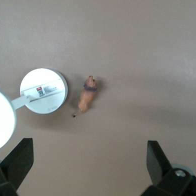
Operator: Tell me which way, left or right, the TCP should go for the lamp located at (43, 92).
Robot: left
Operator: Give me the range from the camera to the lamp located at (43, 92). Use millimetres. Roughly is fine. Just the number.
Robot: 507
